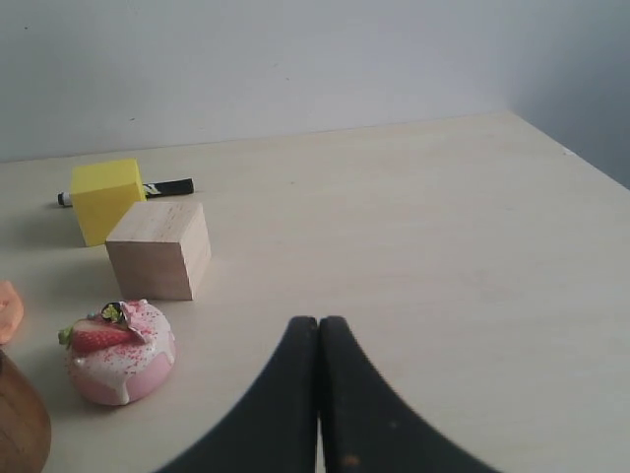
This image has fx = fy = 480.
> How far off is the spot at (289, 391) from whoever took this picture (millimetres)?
82 millimetres
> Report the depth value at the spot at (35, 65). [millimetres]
604 millimetres
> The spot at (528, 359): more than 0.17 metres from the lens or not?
yes
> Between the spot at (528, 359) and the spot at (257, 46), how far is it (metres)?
0.486 metres
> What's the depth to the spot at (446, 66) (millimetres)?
686 millimetres
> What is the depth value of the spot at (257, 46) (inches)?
24.9 inches
